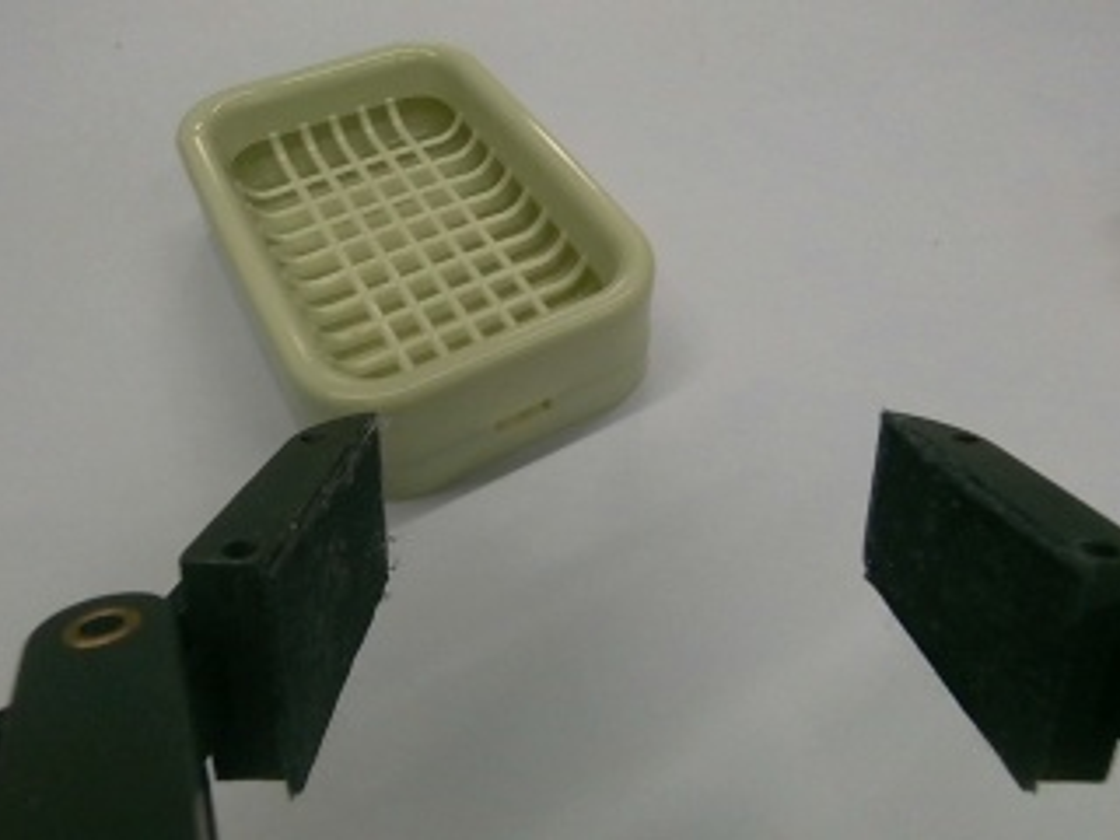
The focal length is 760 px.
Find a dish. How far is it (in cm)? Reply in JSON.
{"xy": [418, 246], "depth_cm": 19.3}
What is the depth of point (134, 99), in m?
0.257
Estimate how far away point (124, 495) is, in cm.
16.8
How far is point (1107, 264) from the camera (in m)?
0.217
